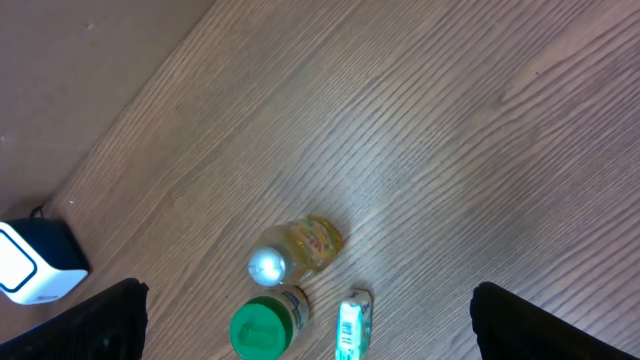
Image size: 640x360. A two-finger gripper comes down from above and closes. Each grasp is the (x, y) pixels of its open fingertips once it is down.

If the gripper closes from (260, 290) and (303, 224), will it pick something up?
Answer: Yes

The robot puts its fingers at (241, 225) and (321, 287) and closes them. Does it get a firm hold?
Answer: Yes

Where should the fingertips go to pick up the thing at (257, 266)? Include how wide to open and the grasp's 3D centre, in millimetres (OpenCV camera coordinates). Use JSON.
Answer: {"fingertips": [[281, 216], [290, 302]], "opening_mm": 74, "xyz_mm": [-26, 70, 280]}

